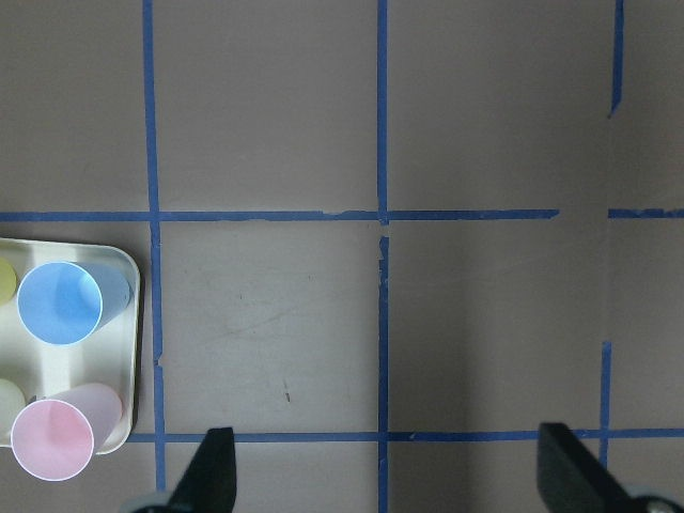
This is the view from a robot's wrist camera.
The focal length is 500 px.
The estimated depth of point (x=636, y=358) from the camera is 53.5 cm.
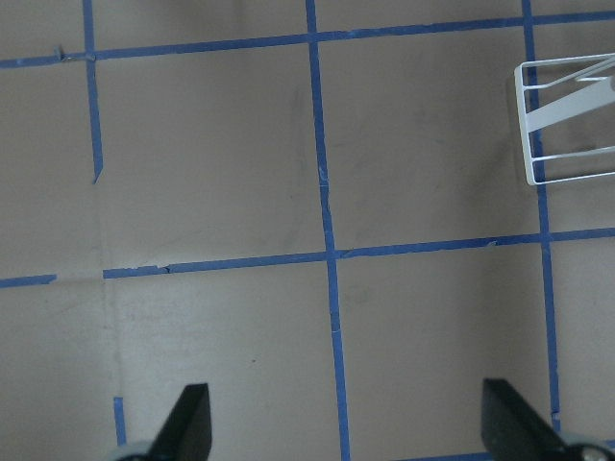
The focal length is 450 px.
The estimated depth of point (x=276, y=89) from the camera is 49.2 cm.
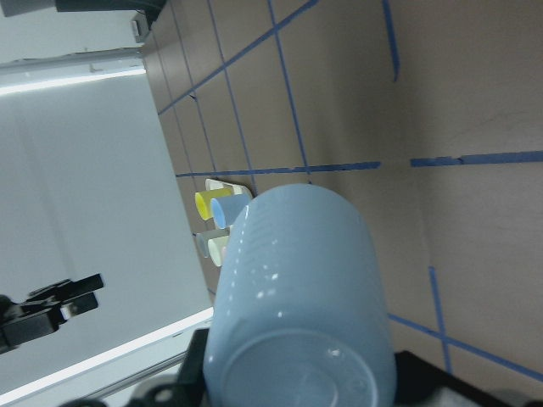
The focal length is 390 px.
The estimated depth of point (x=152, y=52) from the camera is 135.9 cm.
